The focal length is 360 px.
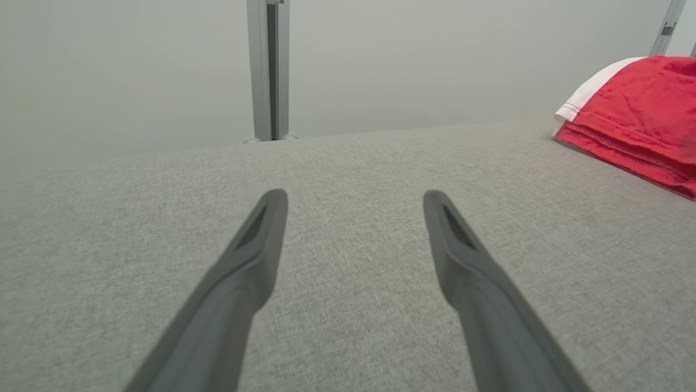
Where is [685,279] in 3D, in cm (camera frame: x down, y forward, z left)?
(4.9, 19.2, -19.5)

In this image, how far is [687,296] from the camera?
0.181 meters

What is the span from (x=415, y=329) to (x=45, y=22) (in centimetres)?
59.5

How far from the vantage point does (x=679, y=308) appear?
0.173m

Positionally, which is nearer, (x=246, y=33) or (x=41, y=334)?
(x=41, y=334)

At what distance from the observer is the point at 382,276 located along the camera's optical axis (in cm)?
18.1

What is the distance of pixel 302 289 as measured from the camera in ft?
0.559

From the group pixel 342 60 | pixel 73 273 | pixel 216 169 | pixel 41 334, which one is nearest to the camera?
pixel 41 334

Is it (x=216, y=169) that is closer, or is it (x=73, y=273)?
(x=73, y=273)

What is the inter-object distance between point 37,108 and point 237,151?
40.4 centimetres

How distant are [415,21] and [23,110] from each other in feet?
2.103

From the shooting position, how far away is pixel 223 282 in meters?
0.076

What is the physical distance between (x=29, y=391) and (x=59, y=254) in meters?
0.078

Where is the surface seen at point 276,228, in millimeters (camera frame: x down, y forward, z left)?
(8, 93, 18)

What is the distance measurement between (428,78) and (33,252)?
0.688 meters

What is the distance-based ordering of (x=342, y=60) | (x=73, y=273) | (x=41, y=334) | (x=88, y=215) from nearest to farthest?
(x=41, y=334), (x=73, y=273), (x=88, y=215), (x=342, y=60)

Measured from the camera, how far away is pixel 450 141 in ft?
1.197

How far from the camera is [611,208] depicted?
0.253 m

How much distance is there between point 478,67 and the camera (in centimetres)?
75.3

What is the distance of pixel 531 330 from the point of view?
61 millimetres

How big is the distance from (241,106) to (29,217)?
0.434 metres

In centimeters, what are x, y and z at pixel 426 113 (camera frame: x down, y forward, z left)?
(-18.2, 76.8, -17.4)
